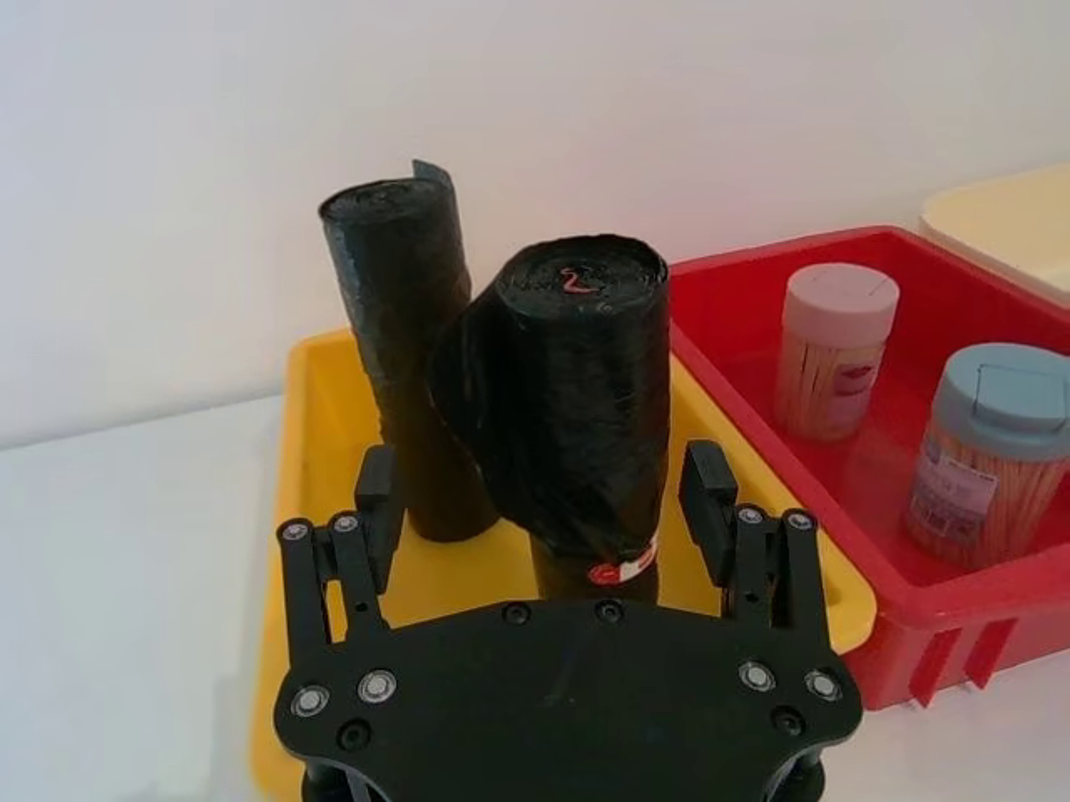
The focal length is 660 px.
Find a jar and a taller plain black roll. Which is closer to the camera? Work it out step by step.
Jar: pixel (838, 304), depth ≈ 29.7 cm
Taller plain black roll: pixel (552, 368), depth ≈ 14.7 cm
Depths: 14.7 < 29.7
Closer to the camera: taller plain black roll
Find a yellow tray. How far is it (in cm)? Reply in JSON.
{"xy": [331, 418], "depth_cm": 36.0}
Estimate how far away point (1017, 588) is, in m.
0.186
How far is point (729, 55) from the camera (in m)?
0.382
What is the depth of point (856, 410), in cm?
32.6
